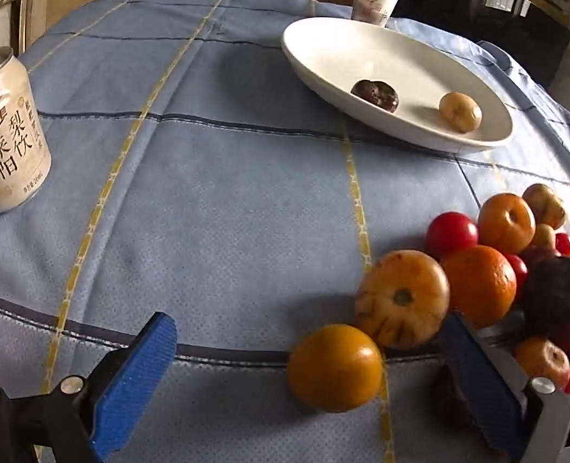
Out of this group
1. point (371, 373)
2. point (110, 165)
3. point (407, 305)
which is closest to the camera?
point (371, 373)

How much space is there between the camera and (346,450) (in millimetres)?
120

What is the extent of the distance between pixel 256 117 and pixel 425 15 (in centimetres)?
122.4

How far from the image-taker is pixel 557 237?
202 mm

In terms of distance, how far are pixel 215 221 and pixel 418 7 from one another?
4.291ft

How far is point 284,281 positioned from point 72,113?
0.22m

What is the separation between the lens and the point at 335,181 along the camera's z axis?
8.59 inches

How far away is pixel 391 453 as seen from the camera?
12.0 cm

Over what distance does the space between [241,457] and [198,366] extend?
4.4 centimetres

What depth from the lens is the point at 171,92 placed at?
252 mm

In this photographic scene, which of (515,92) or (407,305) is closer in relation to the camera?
(407,305)

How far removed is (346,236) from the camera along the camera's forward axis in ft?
0.63

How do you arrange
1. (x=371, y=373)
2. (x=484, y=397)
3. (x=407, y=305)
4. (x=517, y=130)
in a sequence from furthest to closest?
(x=517, y=130) → (x=407, y=305) → (x=371, y=373) → (x=484, y=397)

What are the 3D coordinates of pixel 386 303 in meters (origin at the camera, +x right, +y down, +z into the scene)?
(0.045, 0.032, 0.140)

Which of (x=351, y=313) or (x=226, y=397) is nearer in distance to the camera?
(x=226, y=397)

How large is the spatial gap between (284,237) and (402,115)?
0.18 meters

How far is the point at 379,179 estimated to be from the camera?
0.23 meters

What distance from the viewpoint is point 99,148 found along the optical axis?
7.99 inches

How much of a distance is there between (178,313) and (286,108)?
0.19 meters

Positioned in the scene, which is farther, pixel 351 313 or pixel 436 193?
pixel 436 193

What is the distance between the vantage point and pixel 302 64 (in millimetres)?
240

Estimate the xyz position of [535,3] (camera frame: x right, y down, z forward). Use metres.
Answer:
(1.129, -1.053, 0.915)

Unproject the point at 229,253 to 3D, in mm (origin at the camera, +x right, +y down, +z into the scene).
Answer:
(-29, 12, 173)
